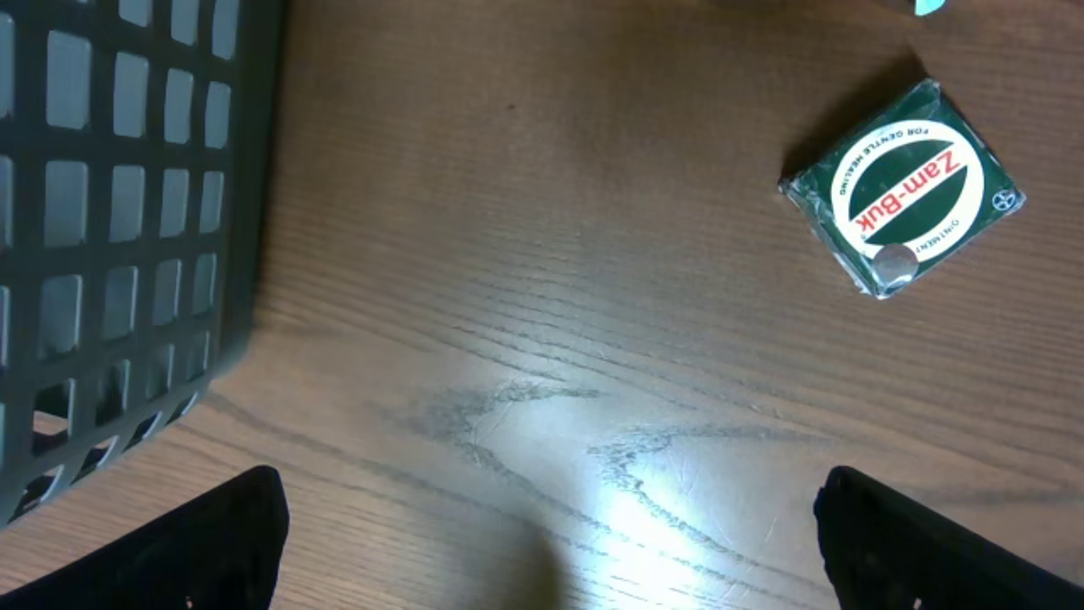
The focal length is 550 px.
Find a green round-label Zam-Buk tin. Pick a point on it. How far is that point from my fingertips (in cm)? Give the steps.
Where the fingertips would meet: at (540, 501), depth ≈ 9.5 cm
Green round-label Zam-Buk tin: at (908, 188), depth ≈ 21.4 cm
Forward = object depth - fingertip depth = 21.4 - 9.5 = 11.9 cm
Right of the fingertips ≈ 14.3 cm
Down from the fingertips ≈ -8.0 cm
Total distance = √(forward² + right² + down²) = √(11.9² + 14.3² + (-8.0)²) = 20.3 cm
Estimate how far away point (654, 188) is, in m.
0.254
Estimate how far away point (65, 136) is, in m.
0.161
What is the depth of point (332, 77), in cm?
27.2
